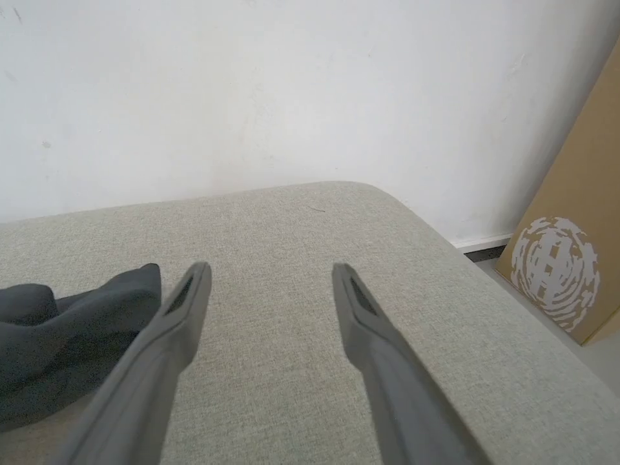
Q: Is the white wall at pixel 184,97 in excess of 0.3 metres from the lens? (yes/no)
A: Yes
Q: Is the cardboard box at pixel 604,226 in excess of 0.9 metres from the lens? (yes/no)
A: No
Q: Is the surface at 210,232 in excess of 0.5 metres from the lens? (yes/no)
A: No
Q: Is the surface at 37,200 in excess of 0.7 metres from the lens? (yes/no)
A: No
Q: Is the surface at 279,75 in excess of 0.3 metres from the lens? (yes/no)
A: Yes
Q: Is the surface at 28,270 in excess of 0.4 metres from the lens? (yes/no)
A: No
